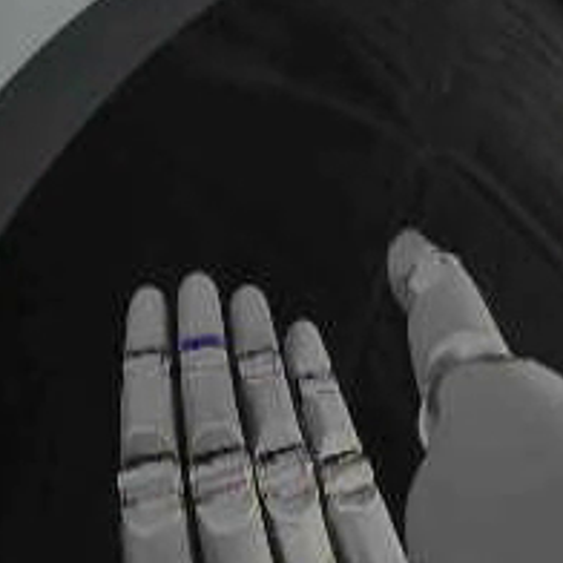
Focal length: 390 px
> From where this photo was taken, how far away is pixel column 463, row 222? (in centimetres) Tell me briefly.
Roughly 88.2cm.
> So how much further back is pixel column 492, row 73 than pixel column 443, row 208, then? (in centimetres) Answer in a sentence.
The gap is 36.1cm.
> Next: pixel column 506, row 156 or pixel column 509, row 254, which is closer to the camera? Tell me briefly.
pixel column 509, row 254
> If I'm looking through this camera, how far away is pixel column 509, row 93? (in centimetres) Answer in a sentence.
The depth is 123.3cm.
> Estimate the distance between the camera and pixel column 509, row 191. (in centimetres) Tell me briefly.
Somewhere near 100.2cm.
